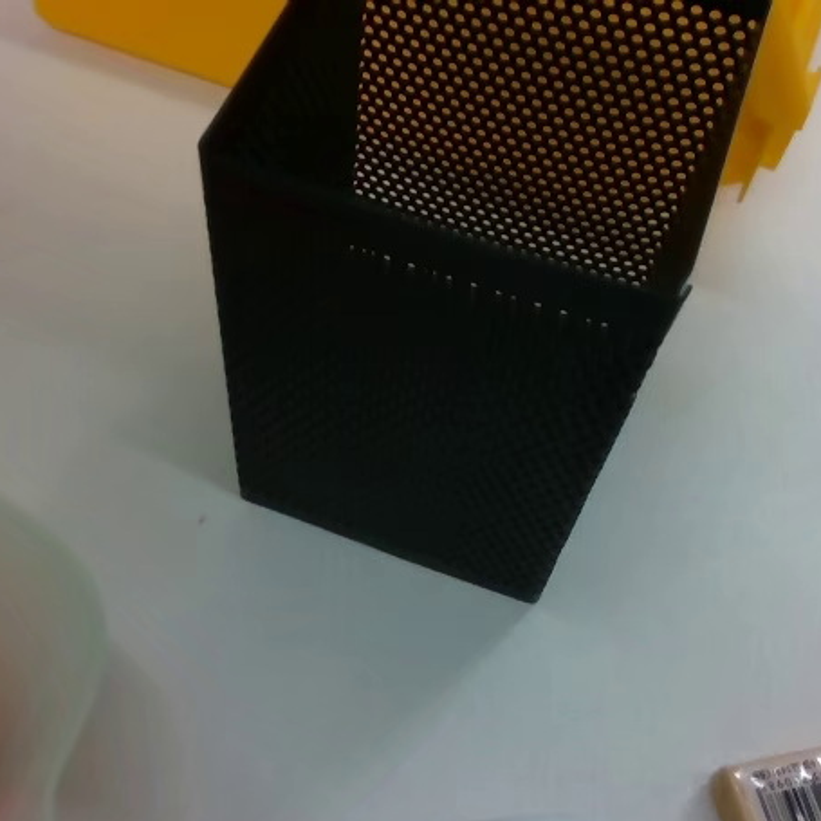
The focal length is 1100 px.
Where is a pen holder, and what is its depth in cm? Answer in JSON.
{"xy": [468, 361], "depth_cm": 17.5}
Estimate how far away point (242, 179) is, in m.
0.158
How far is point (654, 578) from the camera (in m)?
0.244
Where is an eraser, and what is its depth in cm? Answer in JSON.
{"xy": [820, 805], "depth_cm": 20.8}
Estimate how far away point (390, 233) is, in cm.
15.6
